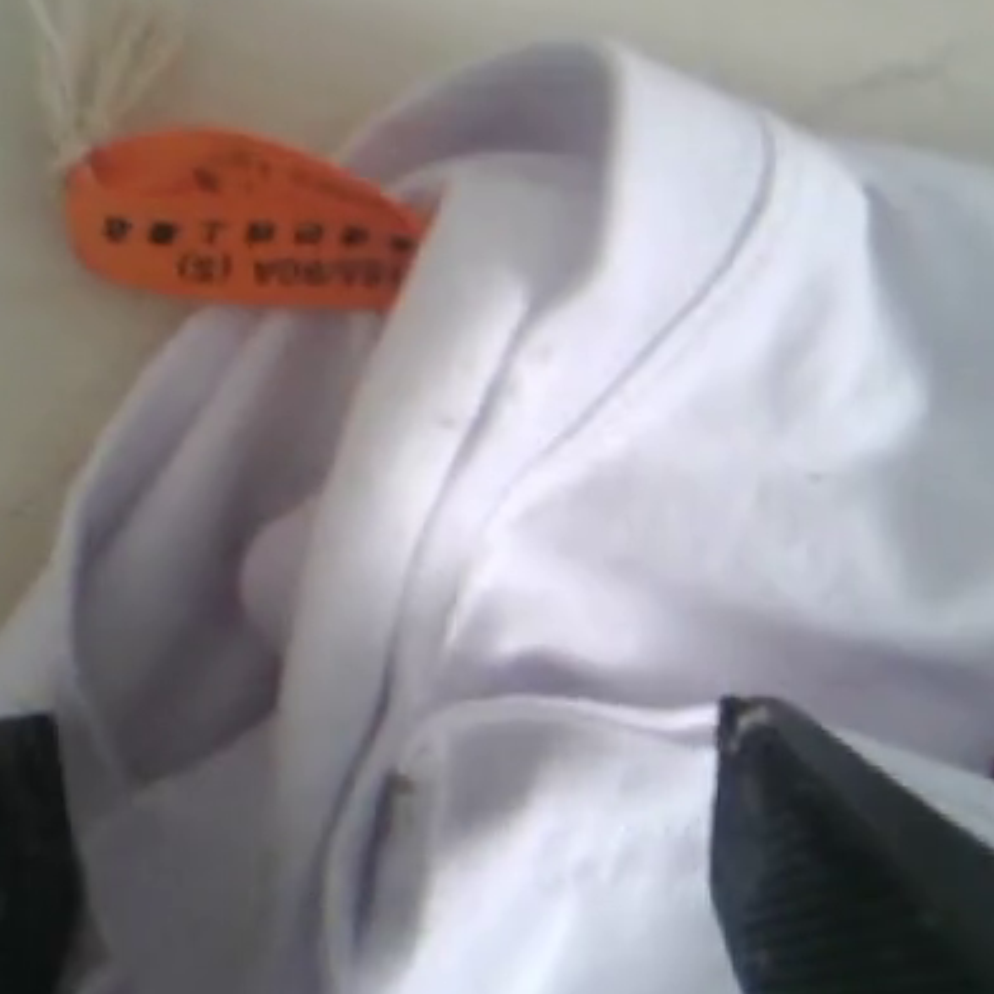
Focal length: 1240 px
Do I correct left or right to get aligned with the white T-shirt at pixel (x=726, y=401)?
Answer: Right
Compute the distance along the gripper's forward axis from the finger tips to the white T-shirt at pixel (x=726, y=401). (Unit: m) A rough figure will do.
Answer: 0.03 m
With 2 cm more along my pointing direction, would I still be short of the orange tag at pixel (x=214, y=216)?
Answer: Yes
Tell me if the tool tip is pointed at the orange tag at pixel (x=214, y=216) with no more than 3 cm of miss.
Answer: No
